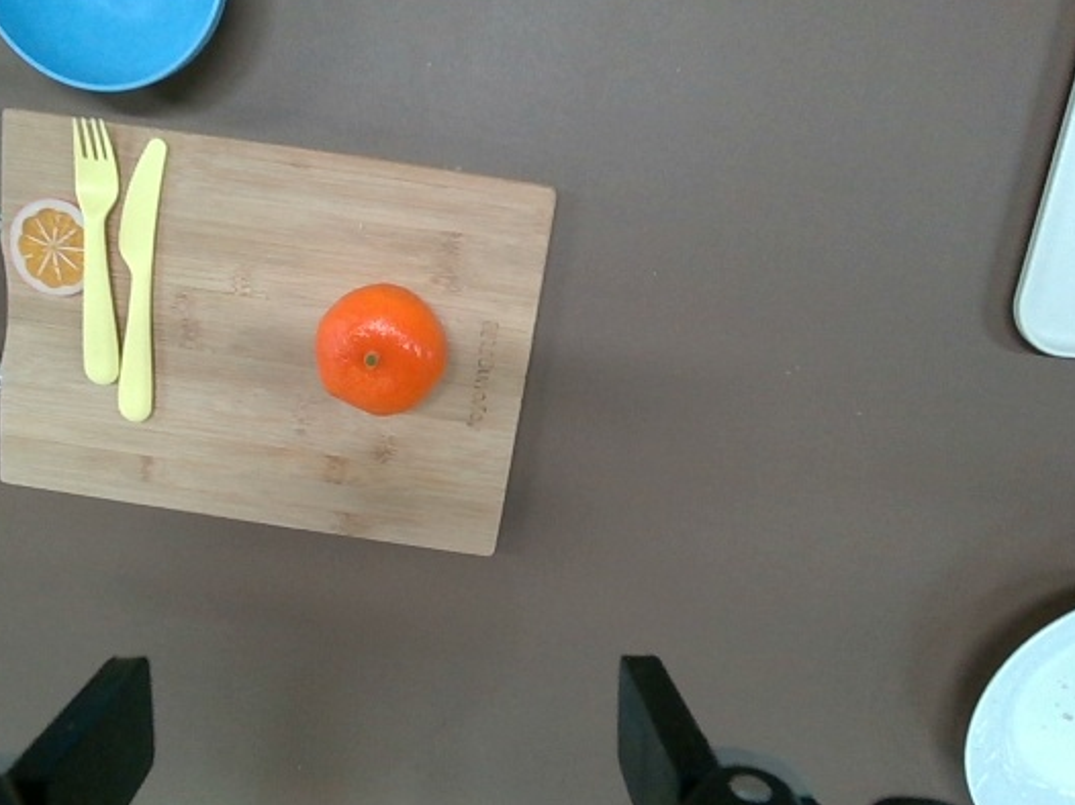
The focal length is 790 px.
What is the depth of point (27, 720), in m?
0.562
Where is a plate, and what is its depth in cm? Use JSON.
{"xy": [1024, 759], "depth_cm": 54.2}
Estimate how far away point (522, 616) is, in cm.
53.3
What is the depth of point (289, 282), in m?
0.476
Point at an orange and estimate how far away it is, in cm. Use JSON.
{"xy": [383, 350], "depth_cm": 42.6}
